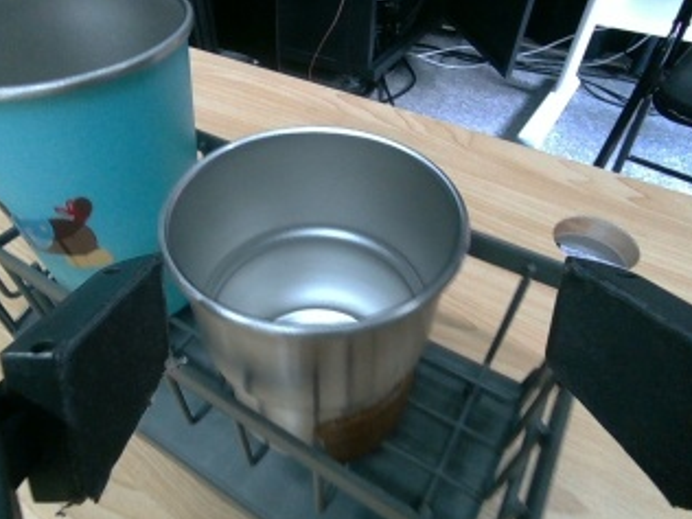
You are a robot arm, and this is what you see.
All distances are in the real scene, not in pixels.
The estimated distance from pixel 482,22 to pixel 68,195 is 70.1 inches.
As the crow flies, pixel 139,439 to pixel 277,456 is 2.7 inches.
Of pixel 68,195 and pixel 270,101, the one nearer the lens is pixel 68,195.
